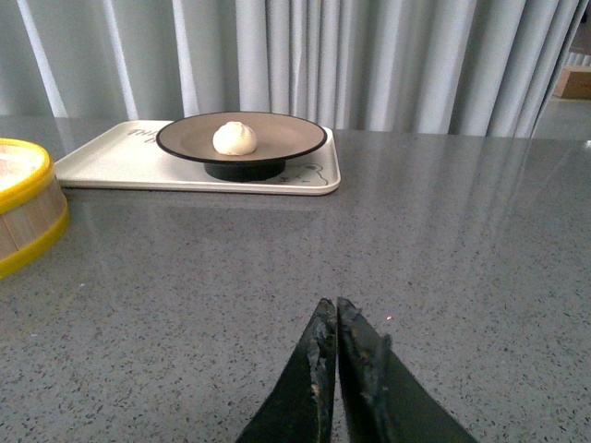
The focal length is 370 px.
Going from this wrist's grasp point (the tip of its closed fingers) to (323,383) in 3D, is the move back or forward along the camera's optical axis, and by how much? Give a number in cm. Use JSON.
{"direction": "back", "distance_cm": 3.1}

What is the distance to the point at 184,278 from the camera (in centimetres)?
30.4

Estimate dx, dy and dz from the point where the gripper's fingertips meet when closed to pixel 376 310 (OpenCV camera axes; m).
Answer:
(0.053, 0.041, 0.176)

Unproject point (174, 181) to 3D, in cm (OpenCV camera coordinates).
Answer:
(-15.3, -5.7, 46.6)

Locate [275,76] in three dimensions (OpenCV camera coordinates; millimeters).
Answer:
(-36, -269, 659)

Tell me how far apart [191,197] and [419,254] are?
26.2cm

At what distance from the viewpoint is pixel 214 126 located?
0.560m

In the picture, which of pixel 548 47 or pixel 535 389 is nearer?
pixel 535 389

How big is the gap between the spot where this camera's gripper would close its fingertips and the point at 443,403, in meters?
0.156

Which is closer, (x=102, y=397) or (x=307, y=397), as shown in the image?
(x=307, y=397)

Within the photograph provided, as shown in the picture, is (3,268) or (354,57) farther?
(354,57)

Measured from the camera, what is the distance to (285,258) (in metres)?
0.332

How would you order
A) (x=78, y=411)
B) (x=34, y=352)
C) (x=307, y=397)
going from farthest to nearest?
1. (x=34, y=352)
2. (x=78, y=411)
3. (x=307, y=397)

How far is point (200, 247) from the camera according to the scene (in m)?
0.344

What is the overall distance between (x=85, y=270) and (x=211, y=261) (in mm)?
106

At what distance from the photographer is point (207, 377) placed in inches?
8.74

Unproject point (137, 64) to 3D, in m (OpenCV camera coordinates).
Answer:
(-0.291, -0.297, 0.669)

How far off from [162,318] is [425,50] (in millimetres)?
645

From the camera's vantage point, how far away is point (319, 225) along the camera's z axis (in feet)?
1.266

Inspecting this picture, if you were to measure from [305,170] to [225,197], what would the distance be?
0.129 m

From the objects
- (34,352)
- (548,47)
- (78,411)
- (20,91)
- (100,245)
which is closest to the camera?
(78,411)

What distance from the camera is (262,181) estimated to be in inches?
18.59

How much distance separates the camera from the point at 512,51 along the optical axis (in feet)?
2.046

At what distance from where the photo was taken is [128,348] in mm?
240

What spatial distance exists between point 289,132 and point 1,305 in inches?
16.00

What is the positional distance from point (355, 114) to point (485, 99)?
0.775 ft

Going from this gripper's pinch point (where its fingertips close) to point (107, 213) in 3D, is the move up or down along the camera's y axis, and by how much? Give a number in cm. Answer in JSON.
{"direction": "up", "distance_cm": 3.6}
